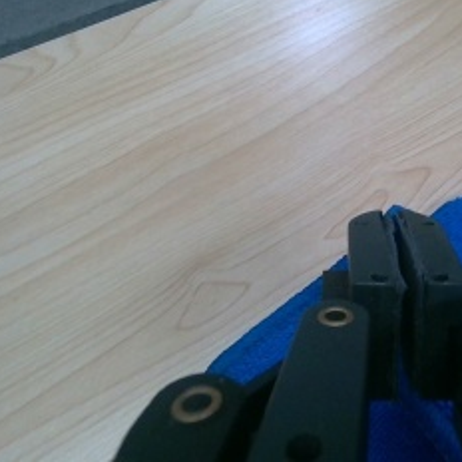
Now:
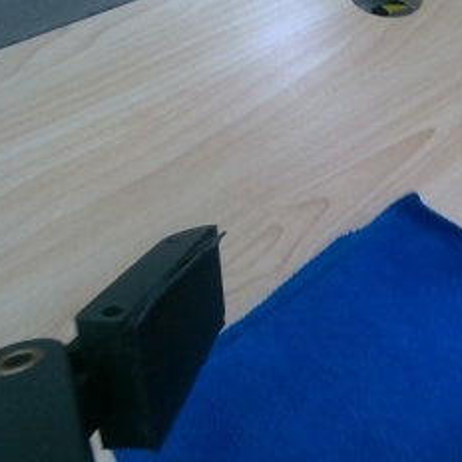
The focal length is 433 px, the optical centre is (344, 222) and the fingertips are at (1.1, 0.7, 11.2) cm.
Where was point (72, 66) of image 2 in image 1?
[175, 36]
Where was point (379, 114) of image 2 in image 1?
out of view
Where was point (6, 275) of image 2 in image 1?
[134, 228]
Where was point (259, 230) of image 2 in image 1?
[366, 194]
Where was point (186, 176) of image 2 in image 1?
[292, 141]
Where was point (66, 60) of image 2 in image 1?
[169, 30]
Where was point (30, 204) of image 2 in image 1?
[149, 163]
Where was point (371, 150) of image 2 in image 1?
out of view
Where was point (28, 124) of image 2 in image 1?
[140, 89]
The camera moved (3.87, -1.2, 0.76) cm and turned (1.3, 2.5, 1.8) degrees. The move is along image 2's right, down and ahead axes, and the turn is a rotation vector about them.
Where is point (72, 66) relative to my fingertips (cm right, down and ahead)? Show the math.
In image 1: (175, 36)
Lens distortion: small
Corrected for the turn = (175, 36) rotated by (-1.3, -2.5, -1.8) degrees = (149, 50)
Disparity in x = 149 - 72 = 77 px
Pixels from centre = 149 - 344 = -195 px
Depth = (focal length * move right - pixels from centre * move ahead) / disparity = (433 * 3.87 - (-195) * 0.76) / 77 = (1675.71 - (-148.2)) / 77 = 1823.91 / 77 = 23.7 cm
Right of the camera ~ -15.1 cm
Down from the camera ~ -8.7 cm
From the fingertips = (right, down, depth) - fingertips = (-15.1, -8.7, 23.7) - (1.1, 0.7, 11.2) = (-16.2, -9.4, 12.5) cm
Between the fingers? no
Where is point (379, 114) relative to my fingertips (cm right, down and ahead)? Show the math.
In image 1: out of view, so can't triangulate
Depth by eye ~ 23.0 cm
Right of the camera = (x - centre x) * depth / focal length = (379 - 344) * 23.0 / 433 = 1.9 cm
Down from the camera = (y - centre y) * depth / focal length = (114 - 222) * 23.0 / 433 = -5.7 cm
From the fingertips = (right, down, depth) - fingertips = (1.9, -5.7, 23.0) - (1.1, 0.7, 11.2) = (0.8, -6.4, 11.8) cm
Between the fingers? no
